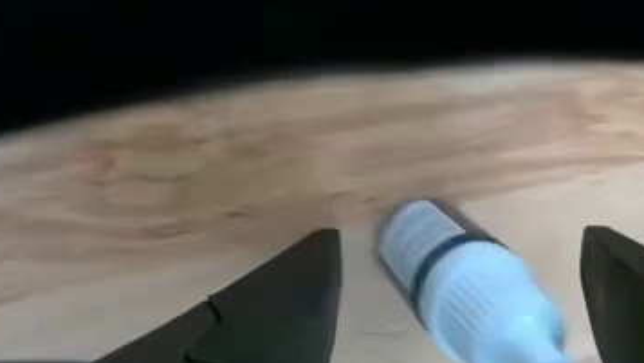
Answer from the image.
**i need the depth for pixel (101, 129)
1: 10.1 cm 2: 19.3 cm 3: 5.3 cm 4: 2.8 cm**
1: 10.1 cm

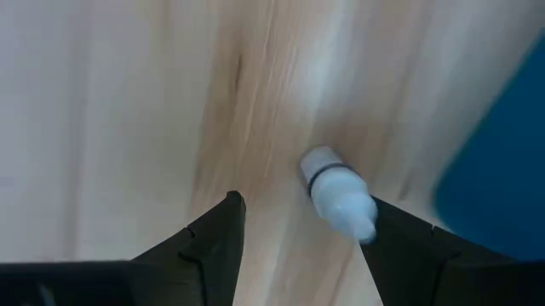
**i need the depth for pixel (193, 201)
1: 20.5 cm 2: 3.9 cm 3: 6.7 cm 4: 11.7 cm**
4: 11.7 cm

